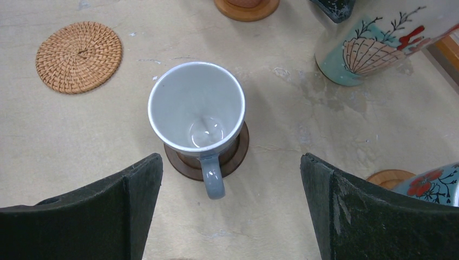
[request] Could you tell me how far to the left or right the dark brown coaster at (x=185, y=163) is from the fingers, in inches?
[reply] 1.9 in to the left
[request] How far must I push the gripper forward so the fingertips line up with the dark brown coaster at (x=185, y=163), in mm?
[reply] 45 mm
